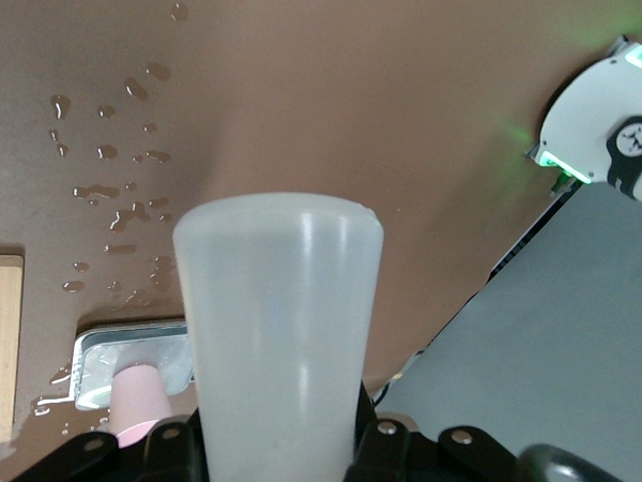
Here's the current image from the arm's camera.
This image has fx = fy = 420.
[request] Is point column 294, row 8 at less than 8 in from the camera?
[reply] No.
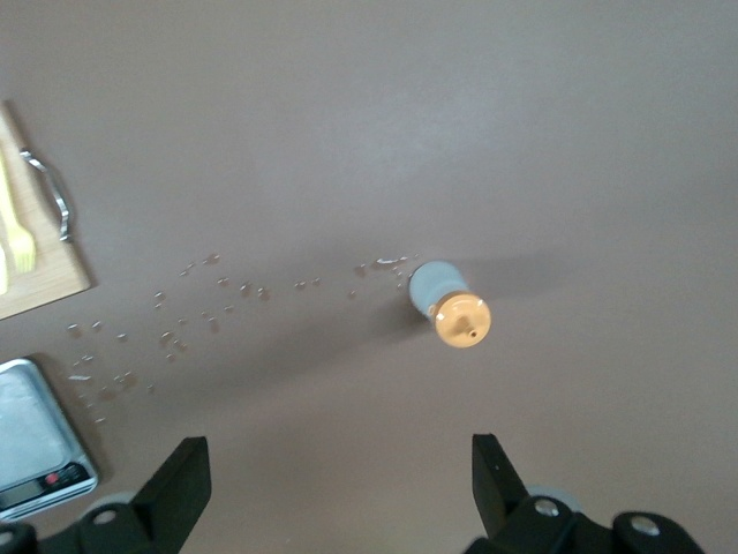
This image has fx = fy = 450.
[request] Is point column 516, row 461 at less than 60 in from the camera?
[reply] Yes.
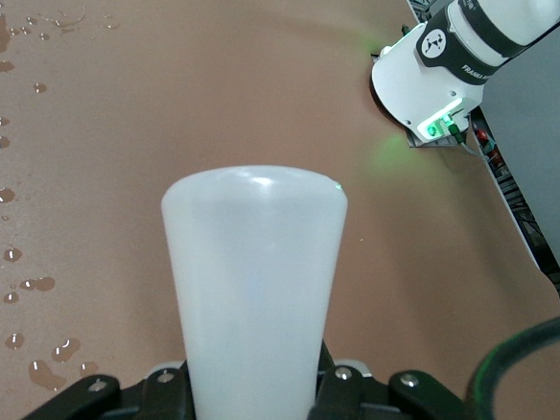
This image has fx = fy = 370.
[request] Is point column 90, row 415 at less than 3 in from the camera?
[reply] No.
